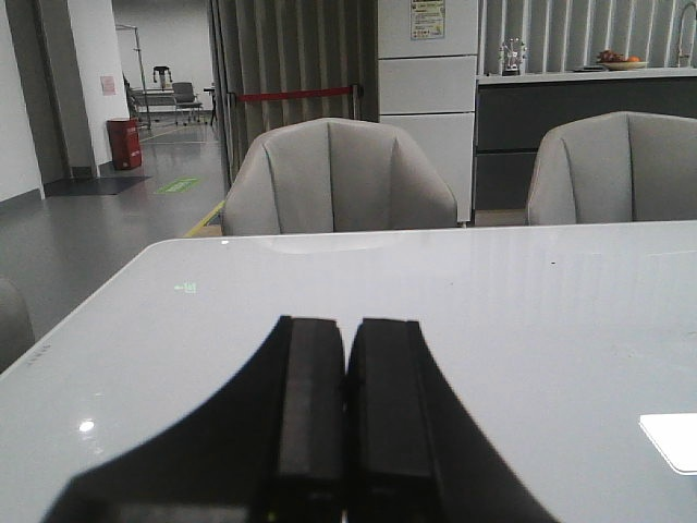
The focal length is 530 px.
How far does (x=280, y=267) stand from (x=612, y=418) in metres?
0.483

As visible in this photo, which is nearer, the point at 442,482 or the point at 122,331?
the point at 442,482

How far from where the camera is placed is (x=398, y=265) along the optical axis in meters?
0.772

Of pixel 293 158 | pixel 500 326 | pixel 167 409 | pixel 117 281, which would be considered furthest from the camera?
pixel 293 158

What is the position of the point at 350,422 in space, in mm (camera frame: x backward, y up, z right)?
(-85, -29, 0)

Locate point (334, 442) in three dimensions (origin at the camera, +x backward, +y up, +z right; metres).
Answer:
(-0.079, -0.030, -0.002)

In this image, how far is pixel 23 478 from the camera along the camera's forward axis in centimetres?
38.3

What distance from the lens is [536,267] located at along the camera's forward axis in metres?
0.740

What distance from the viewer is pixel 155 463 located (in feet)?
0.224

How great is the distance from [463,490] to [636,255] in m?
0.806

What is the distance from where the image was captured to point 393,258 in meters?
0.798

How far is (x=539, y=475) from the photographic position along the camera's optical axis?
1.200ft

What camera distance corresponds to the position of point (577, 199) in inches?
42.76

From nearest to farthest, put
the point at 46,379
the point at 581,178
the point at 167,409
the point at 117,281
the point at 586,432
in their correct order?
1. the point at 586,432
2. the point at 167,409
3. the point at 46,379
4. the point at 117,281
5. the point at 581,178

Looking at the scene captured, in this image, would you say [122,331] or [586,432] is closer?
[586,432]

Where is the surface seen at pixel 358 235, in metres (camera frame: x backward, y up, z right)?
(-0.919, 0.003, 0.016)

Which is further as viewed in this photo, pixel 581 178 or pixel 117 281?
pixel 581 178

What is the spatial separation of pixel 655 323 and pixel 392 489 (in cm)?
59.7

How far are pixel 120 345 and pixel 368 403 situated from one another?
0.550 meters

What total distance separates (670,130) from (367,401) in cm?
121.5

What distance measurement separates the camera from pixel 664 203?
42.79 inches

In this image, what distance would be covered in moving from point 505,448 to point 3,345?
0.646 m

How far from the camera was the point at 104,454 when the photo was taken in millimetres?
405
